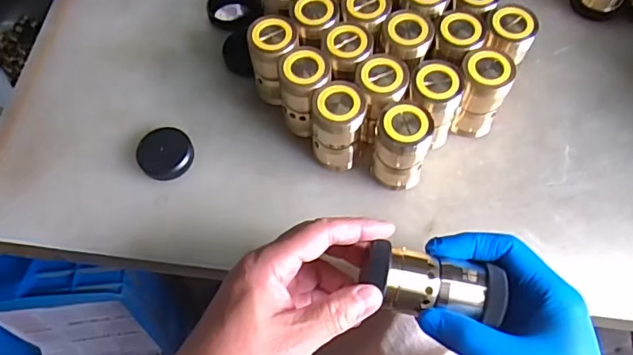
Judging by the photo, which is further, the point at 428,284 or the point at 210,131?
the point at 210,131

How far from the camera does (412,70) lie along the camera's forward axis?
38.5 centimetres

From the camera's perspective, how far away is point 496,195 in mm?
414

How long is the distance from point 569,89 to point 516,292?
0.755 feet

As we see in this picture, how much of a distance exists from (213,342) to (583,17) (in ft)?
1.466

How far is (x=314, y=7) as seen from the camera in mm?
415

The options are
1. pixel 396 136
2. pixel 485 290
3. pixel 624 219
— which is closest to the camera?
pixel 485 290

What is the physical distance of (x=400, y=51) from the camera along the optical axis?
40.5cm

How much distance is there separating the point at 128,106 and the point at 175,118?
0.045 meters

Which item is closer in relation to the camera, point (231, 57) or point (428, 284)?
point (428, 284)

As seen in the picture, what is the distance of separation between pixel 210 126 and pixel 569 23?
13.68 inches

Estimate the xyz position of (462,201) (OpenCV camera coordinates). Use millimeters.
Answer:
(116, 19, 412)

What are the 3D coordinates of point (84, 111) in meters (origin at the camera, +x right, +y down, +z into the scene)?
(-0.204, -0.058, 0.453)

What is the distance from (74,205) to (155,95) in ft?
0.386

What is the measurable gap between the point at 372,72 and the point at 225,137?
139 millimetres

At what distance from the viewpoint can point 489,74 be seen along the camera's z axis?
1.270 feet

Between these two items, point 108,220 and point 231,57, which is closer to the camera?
point 108,220

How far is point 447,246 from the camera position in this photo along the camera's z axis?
13.09 inches

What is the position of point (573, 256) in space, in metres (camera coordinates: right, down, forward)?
(0.195, 0.060, 0.392)

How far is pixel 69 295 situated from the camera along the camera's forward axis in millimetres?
648

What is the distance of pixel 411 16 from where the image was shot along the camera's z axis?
1.328 ft

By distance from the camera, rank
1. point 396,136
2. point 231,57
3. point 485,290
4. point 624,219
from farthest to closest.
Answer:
point 231,57 → point 624,219 → point 396,136 → point 485,290

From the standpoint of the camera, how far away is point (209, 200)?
421mm
